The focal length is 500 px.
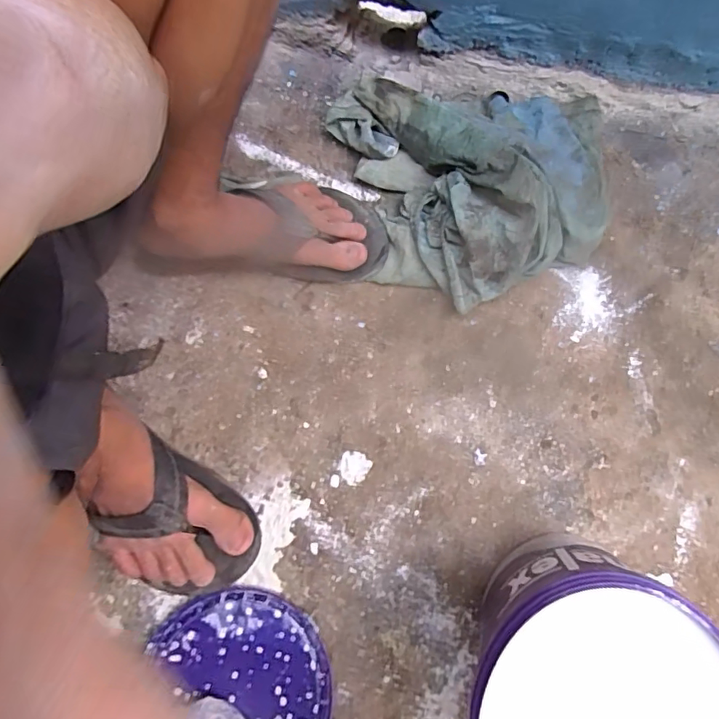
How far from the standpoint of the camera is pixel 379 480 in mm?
553

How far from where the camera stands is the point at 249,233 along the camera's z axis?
53.3cm

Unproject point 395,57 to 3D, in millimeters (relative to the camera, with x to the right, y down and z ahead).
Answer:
(47, -410, 615)

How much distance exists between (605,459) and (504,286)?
0.697ft

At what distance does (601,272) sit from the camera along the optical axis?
54.4 cm

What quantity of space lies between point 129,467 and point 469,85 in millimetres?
579

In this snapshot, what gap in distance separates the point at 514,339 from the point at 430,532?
0.715ft

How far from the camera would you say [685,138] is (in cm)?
53.4

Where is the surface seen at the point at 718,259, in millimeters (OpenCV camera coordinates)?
(419, -113, 508)

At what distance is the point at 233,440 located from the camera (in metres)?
0.567

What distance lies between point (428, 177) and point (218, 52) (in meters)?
0.300

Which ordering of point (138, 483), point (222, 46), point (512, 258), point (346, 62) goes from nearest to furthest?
point (222, 46) < point (512, 258) < point (138, 483) < point (346, 62)

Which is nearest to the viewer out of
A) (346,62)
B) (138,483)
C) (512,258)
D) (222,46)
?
(222,46)

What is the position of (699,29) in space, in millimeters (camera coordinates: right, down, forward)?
(371, -359, 437)

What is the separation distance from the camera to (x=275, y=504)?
555 mm

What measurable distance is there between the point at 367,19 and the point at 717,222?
1.775 feet

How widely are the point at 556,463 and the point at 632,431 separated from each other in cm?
8.9

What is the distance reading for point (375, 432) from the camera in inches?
21.99

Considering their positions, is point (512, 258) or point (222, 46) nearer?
point (222, 46)

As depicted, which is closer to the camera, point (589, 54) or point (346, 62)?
point (589, 54)

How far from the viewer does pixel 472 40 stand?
0.538 metres

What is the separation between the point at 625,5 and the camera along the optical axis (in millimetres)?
438

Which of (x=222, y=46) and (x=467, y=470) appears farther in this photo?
(x=467, y=470)
